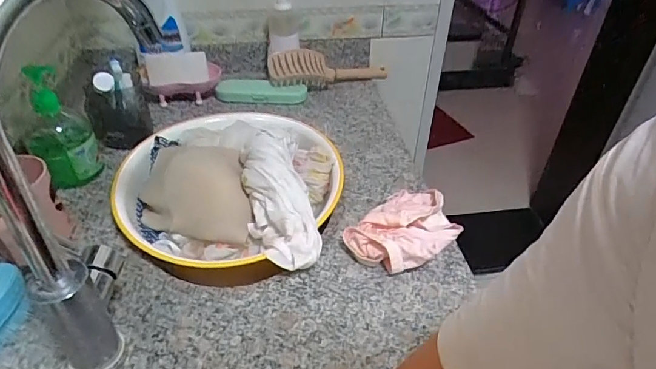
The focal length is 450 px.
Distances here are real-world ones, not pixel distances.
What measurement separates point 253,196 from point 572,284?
0.41 m

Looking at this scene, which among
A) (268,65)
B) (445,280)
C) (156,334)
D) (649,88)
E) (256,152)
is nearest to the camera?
(156,334)

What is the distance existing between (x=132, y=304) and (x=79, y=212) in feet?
0.59

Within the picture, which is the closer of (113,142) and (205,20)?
(113,142)

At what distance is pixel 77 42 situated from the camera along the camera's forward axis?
2.577 ft

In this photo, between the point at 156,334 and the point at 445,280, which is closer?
the point at 156,334

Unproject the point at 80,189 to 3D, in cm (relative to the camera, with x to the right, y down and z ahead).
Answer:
(-34.1, 0.6, 61.9)

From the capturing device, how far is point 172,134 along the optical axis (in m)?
0.67

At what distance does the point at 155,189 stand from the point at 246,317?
0.23 meters

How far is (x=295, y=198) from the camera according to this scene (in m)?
0.55

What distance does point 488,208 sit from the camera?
271.9cm

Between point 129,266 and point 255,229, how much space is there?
0.496ft

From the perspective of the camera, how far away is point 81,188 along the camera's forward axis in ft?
2.03

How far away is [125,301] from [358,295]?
0.827 ft

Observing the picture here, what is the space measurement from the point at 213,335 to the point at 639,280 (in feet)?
1.25

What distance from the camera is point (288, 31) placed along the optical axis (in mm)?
867

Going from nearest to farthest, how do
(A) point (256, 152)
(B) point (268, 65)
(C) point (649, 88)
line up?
(A) point (256, 152)
(B) point (268, 65)
(C) point (649, 88)

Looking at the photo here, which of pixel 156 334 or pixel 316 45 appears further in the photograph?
pixel 316 45

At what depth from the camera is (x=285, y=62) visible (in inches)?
31.63

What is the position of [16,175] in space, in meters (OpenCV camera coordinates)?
(-0.207, -0.006, 0.297)

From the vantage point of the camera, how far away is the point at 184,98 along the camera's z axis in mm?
789

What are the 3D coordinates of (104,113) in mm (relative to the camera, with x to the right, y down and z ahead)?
(-327, -104, 655)

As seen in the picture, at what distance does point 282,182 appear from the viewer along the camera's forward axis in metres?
0.55
